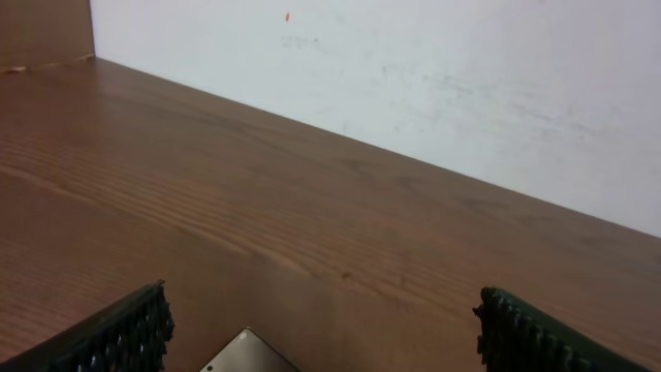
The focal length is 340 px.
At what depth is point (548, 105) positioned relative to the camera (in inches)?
21.28

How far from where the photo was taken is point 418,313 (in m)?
0.32

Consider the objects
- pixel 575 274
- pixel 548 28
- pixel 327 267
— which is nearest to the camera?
pixel 327 267

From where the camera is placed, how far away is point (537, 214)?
1.859 ft

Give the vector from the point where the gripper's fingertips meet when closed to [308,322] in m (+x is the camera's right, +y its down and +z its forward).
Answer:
(-0.020, 0.079, 0.181)

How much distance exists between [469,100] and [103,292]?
0.55 meters

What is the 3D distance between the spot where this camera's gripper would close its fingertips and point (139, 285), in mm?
230

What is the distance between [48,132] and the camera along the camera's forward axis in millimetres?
394

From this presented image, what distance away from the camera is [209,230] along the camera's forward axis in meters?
0.33

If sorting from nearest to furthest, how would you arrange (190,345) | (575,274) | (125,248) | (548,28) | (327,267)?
(190,345) < (125,248) < (327,267) < (575,274) < (548,28)

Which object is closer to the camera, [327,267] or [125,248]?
[125,248]

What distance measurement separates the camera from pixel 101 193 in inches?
13.16

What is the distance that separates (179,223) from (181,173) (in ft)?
0.30

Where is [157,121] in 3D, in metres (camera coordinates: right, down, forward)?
(-0.255, -0.095, 0.485)

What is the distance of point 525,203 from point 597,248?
124 mm

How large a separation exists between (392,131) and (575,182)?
34.2 cm

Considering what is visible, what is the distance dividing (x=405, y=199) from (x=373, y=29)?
27.0cm

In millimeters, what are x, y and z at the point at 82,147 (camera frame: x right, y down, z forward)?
(-294, -46, 389)

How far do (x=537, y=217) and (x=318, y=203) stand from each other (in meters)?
0.38

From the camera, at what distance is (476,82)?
538mm

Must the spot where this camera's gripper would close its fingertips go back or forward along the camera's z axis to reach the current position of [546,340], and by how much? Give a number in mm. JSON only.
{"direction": "back", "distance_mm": 24}

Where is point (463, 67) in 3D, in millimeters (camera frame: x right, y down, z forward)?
(206, -189, 530)

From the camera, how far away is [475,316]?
1.087 ft

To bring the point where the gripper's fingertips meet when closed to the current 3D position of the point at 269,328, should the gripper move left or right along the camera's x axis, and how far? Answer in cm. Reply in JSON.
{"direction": "left", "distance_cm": 4.9}

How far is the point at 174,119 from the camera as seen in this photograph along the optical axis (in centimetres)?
50.4

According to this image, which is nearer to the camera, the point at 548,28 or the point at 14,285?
the point at 14,285
